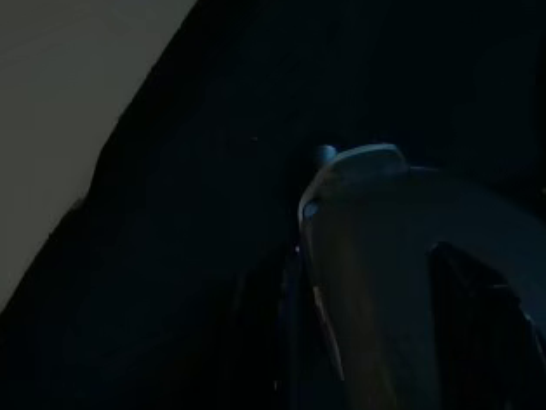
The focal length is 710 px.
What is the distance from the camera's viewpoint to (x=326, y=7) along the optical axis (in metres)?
0.57

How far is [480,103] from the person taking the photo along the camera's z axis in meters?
0.59

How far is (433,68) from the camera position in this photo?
0.58 metres

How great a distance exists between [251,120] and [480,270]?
1.626 ft

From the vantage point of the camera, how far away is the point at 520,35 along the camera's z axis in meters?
0.58

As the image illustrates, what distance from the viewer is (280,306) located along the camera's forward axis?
93 mm

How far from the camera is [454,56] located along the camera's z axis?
1.915 ft

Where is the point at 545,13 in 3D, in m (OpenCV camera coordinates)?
(0.230, -0.162, 0.579)

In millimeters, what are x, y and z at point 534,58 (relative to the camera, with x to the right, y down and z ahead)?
(223, -125, 586)

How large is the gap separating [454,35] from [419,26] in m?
0.03

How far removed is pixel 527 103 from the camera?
59.4 centimetres

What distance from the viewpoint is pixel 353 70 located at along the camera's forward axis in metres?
0.58

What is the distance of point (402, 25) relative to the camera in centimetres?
57.5

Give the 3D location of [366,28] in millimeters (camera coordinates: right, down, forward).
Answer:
(77, -145, 574)
